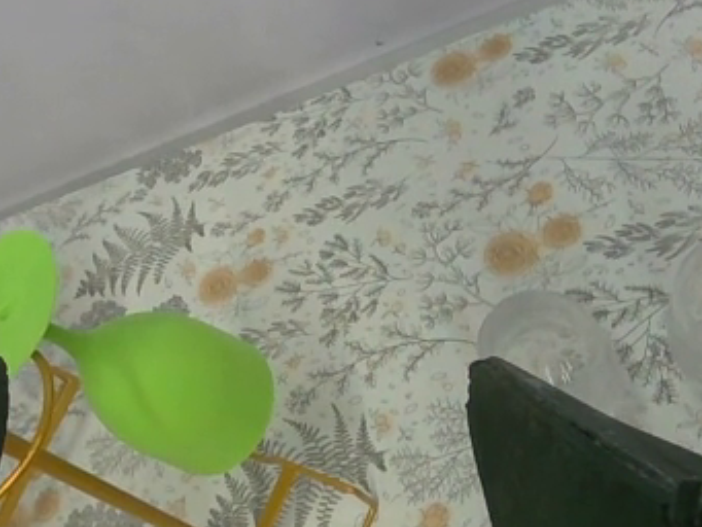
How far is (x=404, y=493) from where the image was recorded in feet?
1.93

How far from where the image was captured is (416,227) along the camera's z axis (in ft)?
2.26

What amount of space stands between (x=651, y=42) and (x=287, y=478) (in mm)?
454

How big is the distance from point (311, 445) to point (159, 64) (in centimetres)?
40.1

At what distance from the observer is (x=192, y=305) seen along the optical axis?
2.418 feet

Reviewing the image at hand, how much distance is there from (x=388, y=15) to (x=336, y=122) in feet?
0.36

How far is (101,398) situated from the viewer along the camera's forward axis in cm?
38.6

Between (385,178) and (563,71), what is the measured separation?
0.17m

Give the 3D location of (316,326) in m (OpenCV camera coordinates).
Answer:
(-0.031, 0.053, 0.678)

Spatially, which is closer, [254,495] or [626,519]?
[626,519]

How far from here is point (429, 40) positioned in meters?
0.78

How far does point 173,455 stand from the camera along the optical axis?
412 millimetres

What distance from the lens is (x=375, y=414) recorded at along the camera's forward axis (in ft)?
2.04

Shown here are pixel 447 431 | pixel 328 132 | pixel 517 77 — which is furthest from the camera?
pixel 328 132

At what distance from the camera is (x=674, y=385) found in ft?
1.83

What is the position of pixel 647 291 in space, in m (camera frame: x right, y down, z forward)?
(0.204, 0.020, 0.594)

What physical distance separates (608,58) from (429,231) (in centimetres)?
20.4

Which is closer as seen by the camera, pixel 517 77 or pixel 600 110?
pixel 600 110

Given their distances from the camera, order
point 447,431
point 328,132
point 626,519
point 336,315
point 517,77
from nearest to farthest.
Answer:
point 626,519 → point 447,431 → point 336,315 → point 517,77 → point 328,132

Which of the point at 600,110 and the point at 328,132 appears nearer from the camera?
the point at 600,110

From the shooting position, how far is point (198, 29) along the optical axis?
2.453 feet

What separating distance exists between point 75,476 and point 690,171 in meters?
0.48

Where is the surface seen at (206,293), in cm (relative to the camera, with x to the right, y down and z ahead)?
(-13.4, 2.8, 73.7)
